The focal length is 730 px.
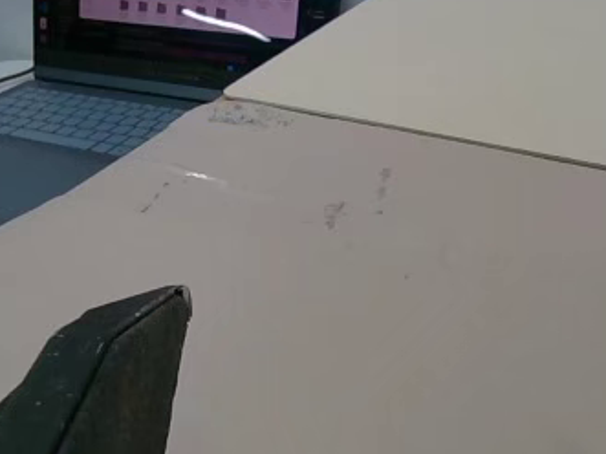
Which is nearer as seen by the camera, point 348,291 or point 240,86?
point 348,291

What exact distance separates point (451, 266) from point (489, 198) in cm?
4.3

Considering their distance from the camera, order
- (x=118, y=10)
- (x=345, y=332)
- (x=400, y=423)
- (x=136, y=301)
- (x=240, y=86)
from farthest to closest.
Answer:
(x=118, y=10) > (x=240, y=86) > (x=345, y=332) > (x=400, y=423) > (x=136, y=301)

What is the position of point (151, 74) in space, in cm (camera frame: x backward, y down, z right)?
(-74.3, -15.1, -14.8)

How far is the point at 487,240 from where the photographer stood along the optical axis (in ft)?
0.676

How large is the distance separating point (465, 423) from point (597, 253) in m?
0.082

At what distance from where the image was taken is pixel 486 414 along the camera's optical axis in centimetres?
14.4

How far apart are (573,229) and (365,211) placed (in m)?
0.063

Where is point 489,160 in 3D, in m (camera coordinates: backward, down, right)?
(-0.252, -0.023, 0.066)

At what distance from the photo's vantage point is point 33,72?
0.802 meters

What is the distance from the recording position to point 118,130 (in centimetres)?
66.9

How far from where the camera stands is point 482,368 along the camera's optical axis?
15.7 centimetres

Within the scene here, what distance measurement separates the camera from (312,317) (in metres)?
0.177

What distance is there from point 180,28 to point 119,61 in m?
0.080

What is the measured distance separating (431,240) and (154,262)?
0.077m

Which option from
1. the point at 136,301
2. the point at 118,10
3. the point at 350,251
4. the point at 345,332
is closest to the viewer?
the point at 136,301

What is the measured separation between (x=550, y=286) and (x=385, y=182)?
0.073 metres

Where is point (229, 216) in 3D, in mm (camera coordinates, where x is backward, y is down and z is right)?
(-223, -3, -22)

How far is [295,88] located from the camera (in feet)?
1.039

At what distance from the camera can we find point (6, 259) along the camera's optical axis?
0.204m

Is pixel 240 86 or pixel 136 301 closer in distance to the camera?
pixel 136 301

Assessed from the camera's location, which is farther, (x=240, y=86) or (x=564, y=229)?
(x=240, y=86)

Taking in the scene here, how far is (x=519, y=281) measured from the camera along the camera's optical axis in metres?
0.187
